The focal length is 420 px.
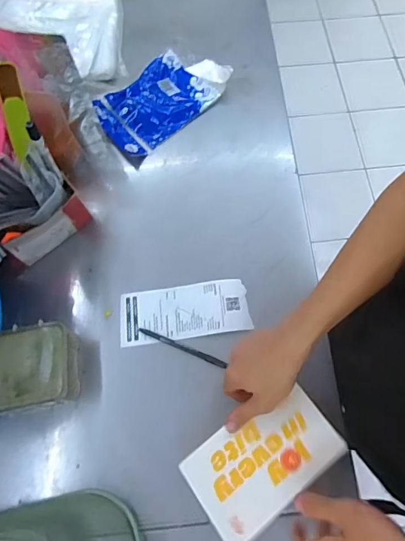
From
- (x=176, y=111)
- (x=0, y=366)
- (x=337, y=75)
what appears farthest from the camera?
(x=337, y=75)

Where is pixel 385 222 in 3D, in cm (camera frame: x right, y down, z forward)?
(19.5, -5.1, 43.1)

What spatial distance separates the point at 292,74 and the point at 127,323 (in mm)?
1606

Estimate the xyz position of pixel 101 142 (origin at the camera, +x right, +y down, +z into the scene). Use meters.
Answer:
(-0.183, -0.236, 0.758)

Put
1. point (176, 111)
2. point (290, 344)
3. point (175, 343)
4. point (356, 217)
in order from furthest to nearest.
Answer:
1. point (356, 217)
2. point (176, 111)
3. point (175, 343)
4. point (290, 344)

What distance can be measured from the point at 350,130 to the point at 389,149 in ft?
0.608

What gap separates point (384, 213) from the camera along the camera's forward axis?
43.4cm

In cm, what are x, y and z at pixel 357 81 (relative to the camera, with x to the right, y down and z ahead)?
(73.5, -88.8, 182.5)

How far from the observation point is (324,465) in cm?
53.3

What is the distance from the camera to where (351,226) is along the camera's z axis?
1622mm

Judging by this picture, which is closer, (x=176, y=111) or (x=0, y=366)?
(x=0, y=366)

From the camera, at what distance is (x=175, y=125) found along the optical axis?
762 mm

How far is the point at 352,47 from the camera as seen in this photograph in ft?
6.165

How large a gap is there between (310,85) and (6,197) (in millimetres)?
1637

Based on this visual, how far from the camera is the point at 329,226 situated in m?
1.618

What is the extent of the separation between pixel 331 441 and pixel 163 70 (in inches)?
26.79

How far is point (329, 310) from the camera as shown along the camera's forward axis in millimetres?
476

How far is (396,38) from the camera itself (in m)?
1.883

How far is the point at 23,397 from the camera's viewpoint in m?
0.591

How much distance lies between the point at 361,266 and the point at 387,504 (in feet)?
1.166

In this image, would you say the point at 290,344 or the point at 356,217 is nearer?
the point at 290,344

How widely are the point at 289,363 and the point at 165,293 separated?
0.793 feet

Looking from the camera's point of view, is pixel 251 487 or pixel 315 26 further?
pixel 315 26
